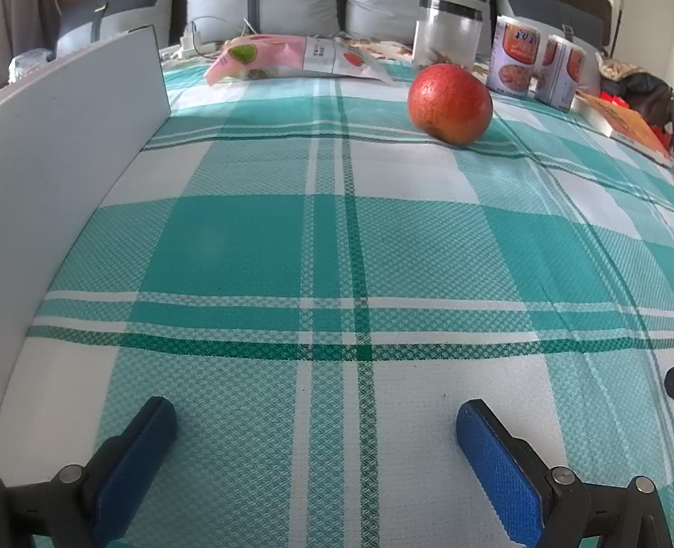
Depth reading at the point at column 534, row 270?
Answer:
0.160 m.
Depth-wise, the point at column 205, row 69 or the point at column 229, row 354: which comes first?
Answer:
The point at column 229, row 354.
Which is further off, the point at column 426, row 131 or the point at column 487, row 302?
Answer:
The point at column 426, row 131.
Guess how far the point at column 427, row 238 is from the lens.
Answer:
0.169 m.
How far is the point at column 585, row 247 from me, looking through this camera?
Answer:
0.178 m.
The point at column 427, row 238 is how far from the point at column 487, row 302?
Answer:
0.046 m.
Distance from the point at column 229, row 354 to the point at column 534, row 270?
Answer:
0.155 m.
Distance, the point at column 205, row 69 to the point at column 426, row 131?
Answer:
0.349 m.
